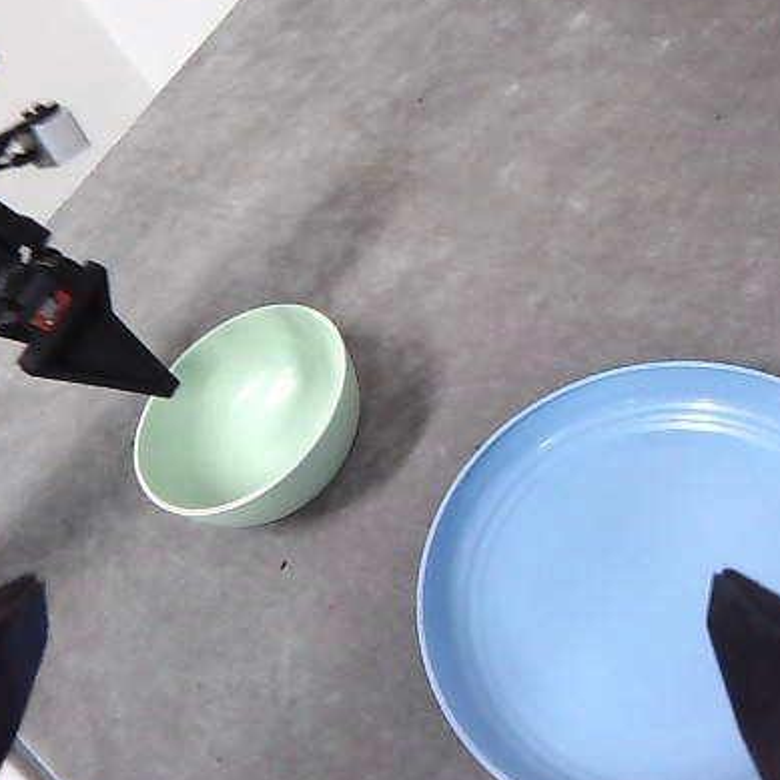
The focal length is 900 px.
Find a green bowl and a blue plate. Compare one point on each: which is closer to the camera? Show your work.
Green bowl: at (255, 428), depth ≈ 54.9 cm
Blue plate: at (586, 528), depth ≈ 40.1 cm
Depths: 40.1 < 54.9
Answer: blue plate
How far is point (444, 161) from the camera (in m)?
0.614
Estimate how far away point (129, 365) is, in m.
0.507
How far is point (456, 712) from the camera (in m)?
0.362
